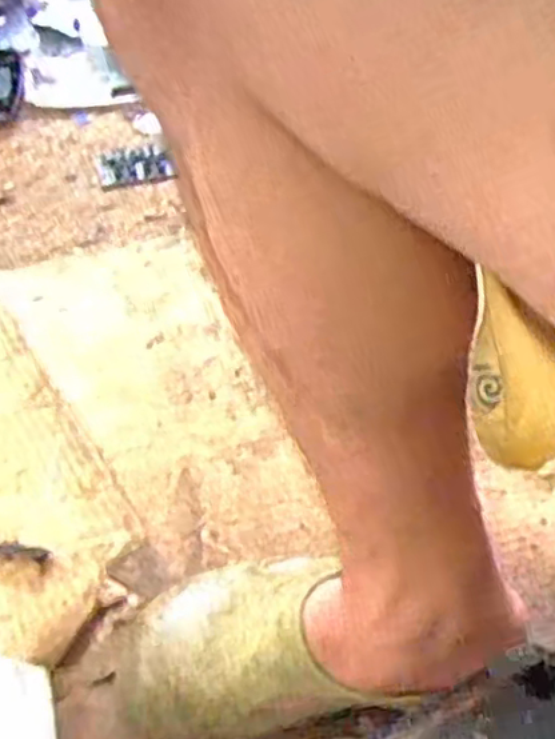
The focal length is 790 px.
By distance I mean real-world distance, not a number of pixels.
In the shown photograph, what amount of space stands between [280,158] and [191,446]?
0.42m

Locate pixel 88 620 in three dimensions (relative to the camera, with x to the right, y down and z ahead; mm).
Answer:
(-131, 176, 583)

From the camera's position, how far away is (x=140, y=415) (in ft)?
2.25

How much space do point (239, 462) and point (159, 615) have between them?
0.15m

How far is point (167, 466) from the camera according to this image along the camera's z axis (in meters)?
0.66

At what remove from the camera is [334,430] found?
0.38 meters

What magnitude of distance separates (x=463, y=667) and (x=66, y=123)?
762 millimetres

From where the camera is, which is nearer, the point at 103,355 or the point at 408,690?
the point at 408,690

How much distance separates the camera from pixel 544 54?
0.23m

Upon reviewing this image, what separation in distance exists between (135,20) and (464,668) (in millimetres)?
383

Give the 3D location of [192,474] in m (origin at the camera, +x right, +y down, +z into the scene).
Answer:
(-0.067, 0.084, 0.654)

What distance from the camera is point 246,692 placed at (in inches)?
19.51

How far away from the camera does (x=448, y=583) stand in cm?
44.0

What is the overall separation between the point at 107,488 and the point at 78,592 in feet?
0.27

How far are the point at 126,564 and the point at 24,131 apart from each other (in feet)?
1.89

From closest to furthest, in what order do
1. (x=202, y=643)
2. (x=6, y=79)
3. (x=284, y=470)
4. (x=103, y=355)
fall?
(x=202, y=643) → (x=284, y=470) → (x=103, y=355) → (x=6, y=79)

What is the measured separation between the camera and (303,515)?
0.62 m

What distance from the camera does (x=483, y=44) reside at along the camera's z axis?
0.23m

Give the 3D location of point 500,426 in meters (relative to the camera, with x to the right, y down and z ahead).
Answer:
(0.100, 0.025, 0.349)

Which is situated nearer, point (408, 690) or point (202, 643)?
point (408, 690)

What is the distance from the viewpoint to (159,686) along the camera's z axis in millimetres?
516

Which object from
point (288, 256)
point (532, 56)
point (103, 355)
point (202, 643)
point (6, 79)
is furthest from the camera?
point (6, 79)

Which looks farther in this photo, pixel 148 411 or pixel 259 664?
pixel 148 411
